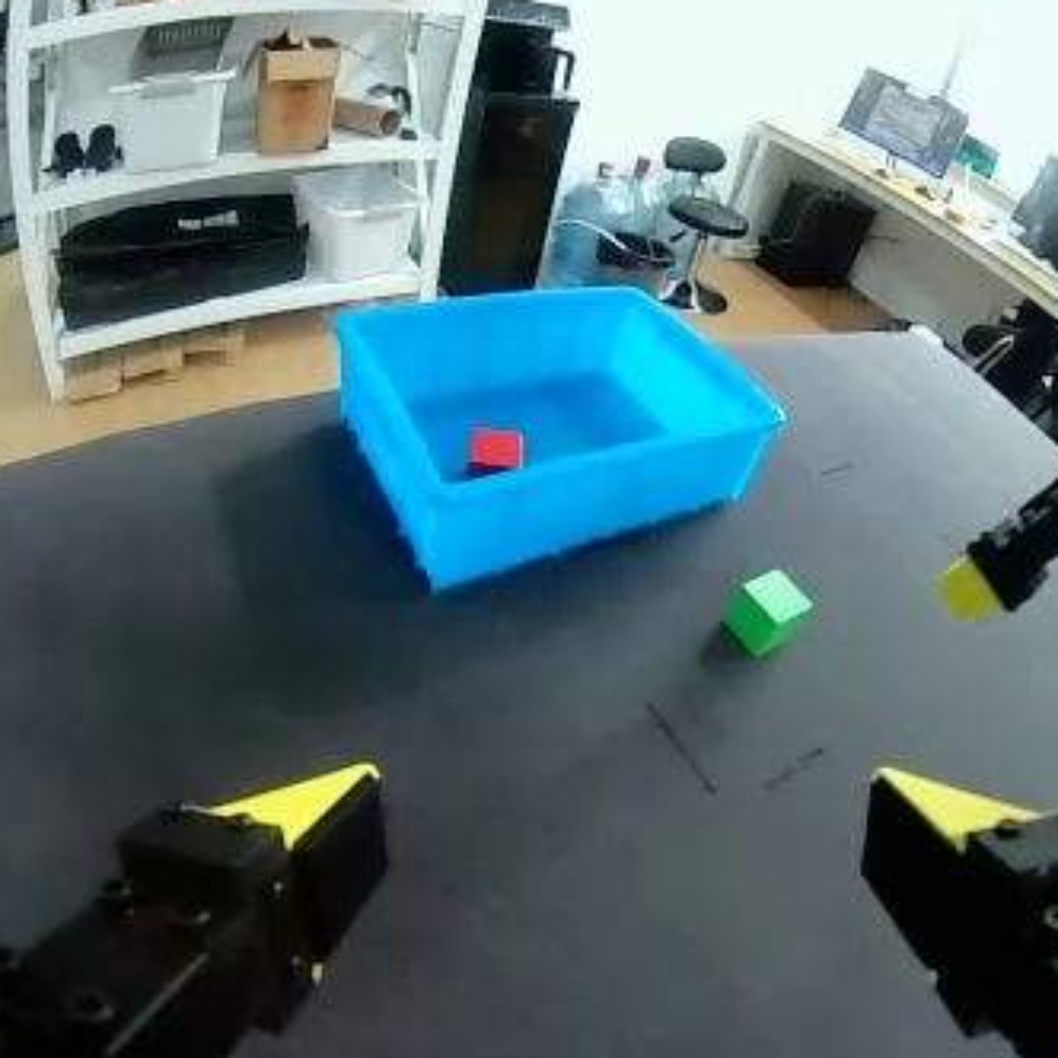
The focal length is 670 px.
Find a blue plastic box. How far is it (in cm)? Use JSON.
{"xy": [680, 447], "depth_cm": 35.1}
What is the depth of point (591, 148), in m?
2.092
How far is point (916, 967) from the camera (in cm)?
23.7
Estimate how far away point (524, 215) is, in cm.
191.8
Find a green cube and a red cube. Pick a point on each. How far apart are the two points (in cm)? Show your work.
Green cube: pixel (766, 613), depth ~ 33.6 cm
Red cube: pixel (498, 447), depth ~ 36.1 cm
Gap across the image ~ 16.6 cm
Depth gap = 36.1 - 33.6 = 2.5 cm
Straight-line distance = sqrt(gap across the image**2 + depth gap**2) = sqrt(16.6**2 + 2.5**2) = 16.8 cm
